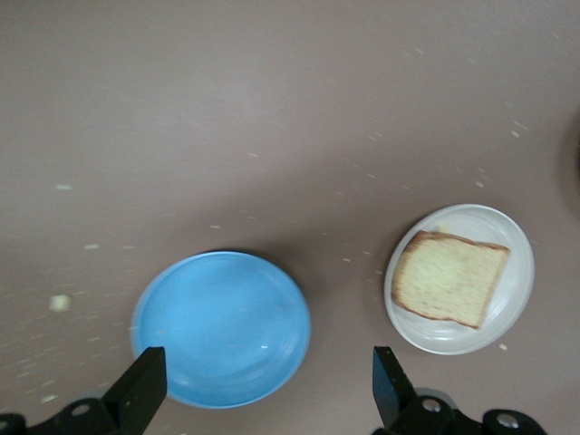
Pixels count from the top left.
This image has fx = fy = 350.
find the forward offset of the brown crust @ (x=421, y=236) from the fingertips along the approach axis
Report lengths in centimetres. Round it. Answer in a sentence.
In the gripper's forward direction, the gap from the tips to the brown crust @ (x=421, y=236) measures 26 centimetres.

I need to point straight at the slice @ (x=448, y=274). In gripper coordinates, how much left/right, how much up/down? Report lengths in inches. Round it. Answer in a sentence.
The in-plane displacement from the gripper axis to the slice @ (x=448, y=274) amounts to 8 inches right and 1 inch down.

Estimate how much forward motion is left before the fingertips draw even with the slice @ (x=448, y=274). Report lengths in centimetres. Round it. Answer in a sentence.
The along-axis distance from the fingertips to the slice @ (x=448, y=274) works out to 27 centimetres.

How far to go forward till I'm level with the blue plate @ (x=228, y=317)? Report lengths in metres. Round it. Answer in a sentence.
In the pointing direction, the distance still to close between the jaws and the blue plate @ (x=228, y=317) is 0.25 metres.

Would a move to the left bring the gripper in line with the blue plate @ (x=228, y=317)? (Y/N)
Y.

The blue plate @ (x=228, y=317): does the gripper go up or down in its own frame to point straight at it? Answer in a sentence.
In the gripper frame, pointing straight at the blue plate @ (x=228, y=317) requires the gripper to move down.

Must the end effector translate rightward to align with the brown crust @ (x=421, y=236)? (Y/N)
Y.

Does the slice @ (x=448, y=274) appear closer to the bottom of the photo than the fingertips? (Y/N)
N.

